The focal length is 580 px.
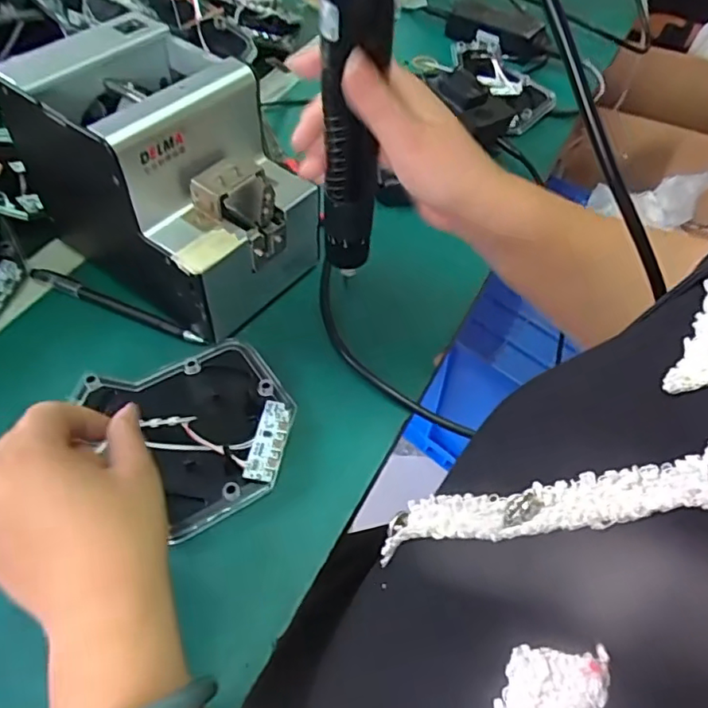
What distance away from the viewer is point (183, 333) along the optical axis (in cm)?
44.7

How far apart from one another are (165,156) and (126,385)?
158mm

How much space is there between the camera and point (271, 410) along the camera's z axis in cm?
39.7

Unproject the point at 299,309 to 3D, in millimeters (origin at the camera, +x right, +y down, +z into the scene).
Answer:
(-44, -35, 474)

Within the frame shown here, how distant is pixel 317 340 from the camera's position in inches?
17.77

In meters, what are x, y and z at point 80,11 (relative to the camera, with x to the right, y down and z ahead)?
(-0.249, -0.310, 0.558)

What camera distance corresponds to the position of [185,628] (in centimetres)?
32.2

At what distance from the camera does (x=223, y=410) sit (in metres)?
0.41

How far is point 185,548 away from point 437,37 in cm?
73.0

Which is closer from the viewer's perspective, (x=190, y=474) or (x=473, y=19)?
(x=190, y=474)

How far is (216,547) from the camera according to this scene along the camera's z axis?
349 mm

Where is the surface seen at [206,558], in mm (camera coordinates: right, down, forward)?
(-90, 126, 345)

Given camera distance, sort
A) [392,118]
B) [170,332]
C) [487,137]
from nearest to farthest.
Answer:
[392,118], [170,332], [487,137]

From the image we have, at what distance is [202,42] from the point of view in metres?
0.64

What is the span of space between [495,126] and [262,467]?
1.394ft

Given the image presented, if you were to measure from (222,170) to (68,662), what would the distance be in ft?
1.02

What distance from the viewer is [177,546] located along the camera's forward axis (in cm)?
34.4

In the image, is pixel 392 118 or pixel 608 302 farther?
pixel 608 302

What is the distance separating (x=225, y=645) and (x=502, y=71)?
674 millimetres

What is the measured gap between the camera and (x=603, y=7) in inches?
40.96

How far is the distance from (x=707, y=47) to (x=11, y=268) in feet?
6.09

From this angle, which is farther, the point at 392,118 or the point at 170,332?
the point at 170,332

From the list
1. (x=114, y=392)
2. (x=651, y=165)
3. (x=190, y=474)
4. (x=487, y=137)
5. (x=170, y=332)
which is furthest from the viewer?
(x=651, y=165)
